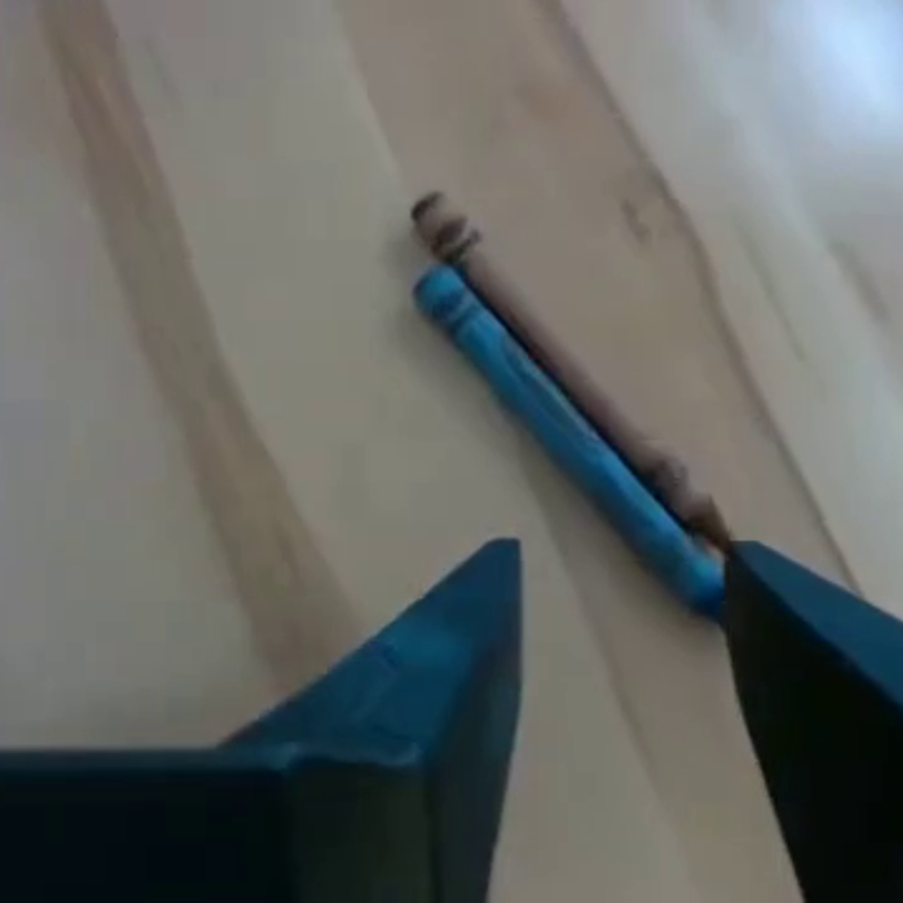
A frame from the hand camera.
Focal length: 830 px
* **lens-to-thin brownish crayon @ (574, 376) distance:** 0.160 metres
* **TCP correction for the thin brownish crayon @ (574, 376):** left: 0.010 metres and up: 0.013 metres
